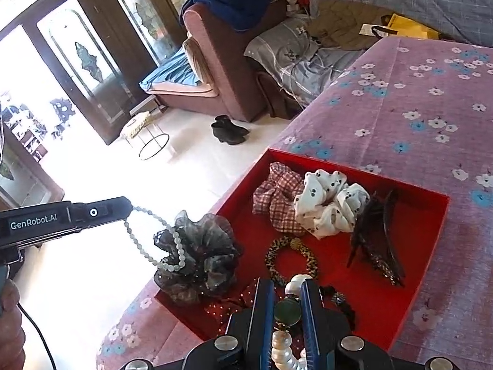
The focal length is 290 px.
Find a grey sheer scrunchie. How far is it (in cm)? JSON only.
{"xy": [198, 258], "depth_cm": 28.1}
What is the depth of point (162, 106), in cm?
283.8
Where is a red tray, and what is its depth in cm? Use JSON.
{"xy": [414, 249], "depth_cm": 27.1}
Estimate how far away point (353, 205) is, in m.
0.274
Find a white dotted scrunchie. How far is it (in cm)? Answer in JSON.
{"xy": [326, 201], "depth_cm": 30.4}
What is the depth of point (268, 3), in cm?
151.6
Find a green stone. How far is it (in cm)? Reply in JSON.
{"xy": [288, 312], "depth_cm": 12.0}
